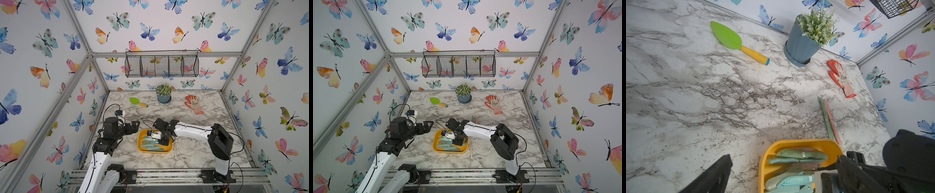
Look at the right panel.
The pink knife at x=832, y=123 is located 15.1 in from the end effector's fingertips.
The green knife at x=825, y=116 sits 14.4 in from the gripper's fingertips.
